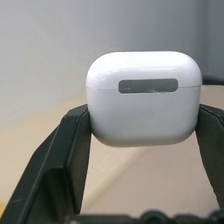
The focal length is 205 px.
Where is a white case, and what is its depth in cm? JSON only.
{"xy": [143, 98], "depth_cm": 8.5}
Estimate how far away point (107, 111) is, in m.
0.086
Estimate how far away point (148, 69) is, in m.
0.083
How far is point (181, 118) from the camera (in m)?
0.087
